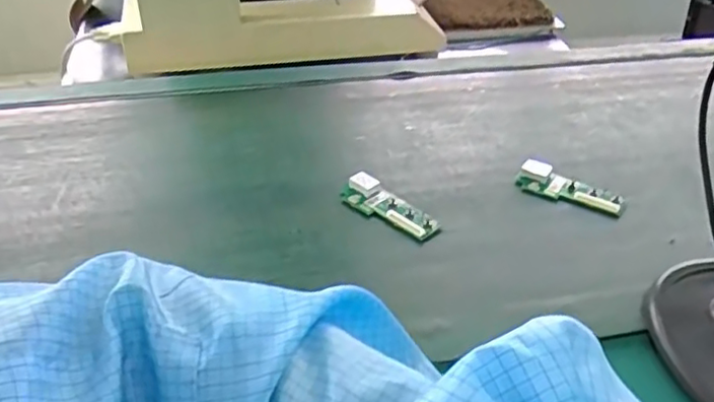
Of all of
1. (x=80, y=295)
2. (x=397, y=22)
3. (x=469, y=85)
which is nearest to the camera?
(x=80, y=295)

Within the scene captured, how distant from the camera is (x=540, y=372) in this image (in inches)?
8.26

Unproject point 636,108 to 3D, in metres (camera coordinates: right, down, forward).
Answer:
(0.330, -0.109, 0.792)

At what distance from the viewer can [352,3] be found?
0.980m

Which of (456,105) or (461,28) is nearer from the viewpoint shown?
(456,105)

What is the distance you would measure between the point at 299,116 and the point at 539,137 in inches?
10.35

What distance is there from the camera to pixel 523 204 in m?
0.630

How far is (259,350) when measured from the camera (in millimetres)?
245

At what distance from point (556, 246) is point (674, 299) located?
104 mm

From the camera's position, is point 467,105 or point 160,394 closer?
point 160,394

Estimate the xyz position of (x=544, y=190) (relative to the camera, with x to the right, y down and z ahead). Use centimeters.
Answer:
(17.9, -1.0, 64.3)

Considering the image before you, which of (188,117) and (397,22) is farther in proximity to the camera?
(397,22)

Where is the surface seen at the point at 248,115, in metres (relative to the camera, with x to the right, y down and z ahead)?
(-0.120, -0.095, 0.748)

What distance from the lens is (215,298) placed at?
0.271m

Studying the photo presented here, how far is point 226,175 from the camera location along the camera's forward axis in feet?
2.099

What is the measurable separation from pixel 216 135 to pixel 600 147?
40.9 cm

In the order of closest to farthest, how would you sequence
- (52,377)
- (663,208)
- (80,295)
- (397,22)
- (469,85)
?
(52,377) < (80,295) < (663,208) < (469,85) < (397,22)

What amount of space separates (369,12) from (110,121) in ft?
1.432

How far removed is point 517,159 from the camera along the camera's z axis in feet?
2.235

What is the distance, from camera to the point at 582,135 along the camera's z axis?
736mm

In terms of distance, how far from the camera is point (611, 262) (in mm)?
550

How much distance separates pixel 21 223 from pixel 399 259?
328 mm

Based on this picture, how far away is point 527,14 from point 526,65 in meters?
0.256
